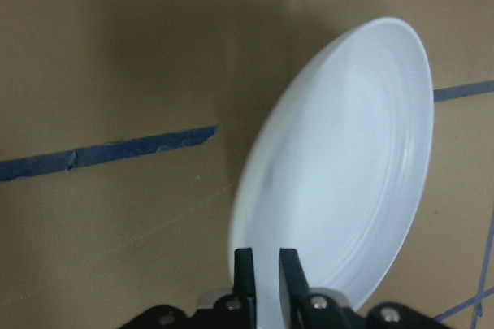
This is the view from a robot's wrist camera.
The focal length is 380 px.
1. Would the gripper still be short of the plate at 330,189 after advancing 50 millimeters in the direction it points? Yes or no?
yes
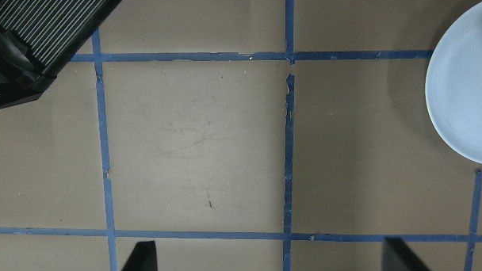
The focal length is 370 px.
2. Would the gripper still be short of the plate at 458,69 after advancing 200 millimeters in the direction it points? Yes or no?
yes
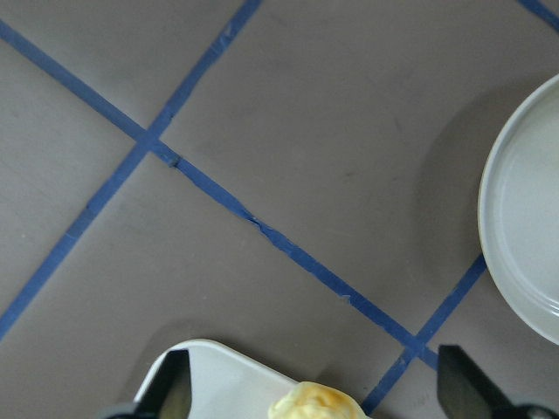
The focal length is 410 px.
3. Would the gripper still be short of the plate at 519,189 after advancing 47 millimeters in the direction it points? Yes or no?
yes
